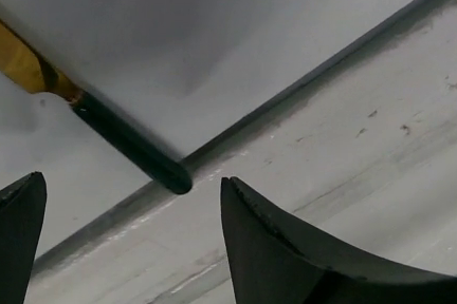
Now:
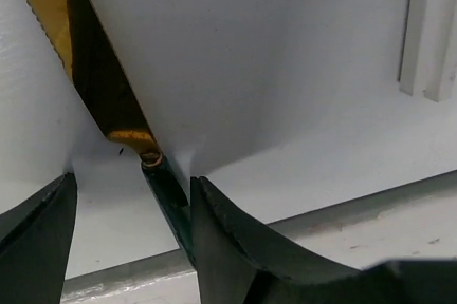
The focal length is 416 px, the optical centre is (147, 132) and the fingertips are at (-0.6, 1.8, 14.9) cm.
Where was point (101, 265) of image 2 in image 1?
[81, 222]
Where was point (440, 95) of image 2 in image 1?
out of view
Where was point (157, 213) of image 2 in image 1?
[113, 151]
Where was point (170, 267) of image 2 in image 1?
[146, 205]
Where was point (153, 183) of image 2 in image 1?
[88, 120]
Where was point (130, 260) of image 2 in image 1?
[108, 208]
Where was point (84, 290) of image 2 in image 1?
[76, 251]
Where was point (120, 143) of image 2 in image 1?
[41, 92]
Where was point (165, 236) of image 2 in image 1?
[132, 172]
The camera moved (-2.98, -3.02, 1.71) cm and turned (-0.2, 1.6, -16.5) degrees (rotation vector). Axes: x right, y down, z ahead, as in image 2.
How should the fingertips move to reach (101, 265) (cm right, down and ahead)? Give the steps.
Same point in image 1: (81, 222)
Lens distortion: small
With the camera's turn undone = (81, 222) rotated by (0.2, -1.6, 16.5) degrees = (46, 197)
Parallax in y = 197 - 265 = -68 px
Pixels from centre = 197 - 132 = 65 px
Depth = (focal length * move down - pixels from centre * move ahead) / parallax = (416 * (-3.02) - 65 * 1.71) / (-68) = (-1256.32 - 111.15) / (-68) = -1367.47 / (-68) = 20.1 cm
Right of the camera = (x - centre x) * depth / focal length = (101 - 147) * 20.1 / 416 = -2.2 cm
Down from the camera = (y - centre y) * depth / focal length = (265 - 132) * 20.1 / 416 = 6.4 cm
Offset = (right, down, depth) - fingertips = (-2.2, 6.4, 20.1) - (-0.6, 1.8, 14.9) = (-1.6, 4.6, 5.2) cm
If I closed now, would that point be between the fingertips? no
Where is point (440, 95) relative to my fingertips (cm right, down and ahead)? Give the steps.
Same point in image 1: out of view, so can't triangulate
Estimated depth ≈ 13.3 cm
Right of the camera = (x - centre x) * depth / focal length = (440 - 147) * 13.3 / 416 = 9.4 cm
Down from the camera = (y - centre y) * depth / focal length = (95 - 132) * 13.3 / 416 = -1.2 cm
Offset = (right, down, depth) - fingertips = (9.4, -1.2, 13.3) - (-0.6, 1.8, 14.9) = (10.0, -3.0, -1.6) cm
If I closed now, would that point be between the fingertips? no
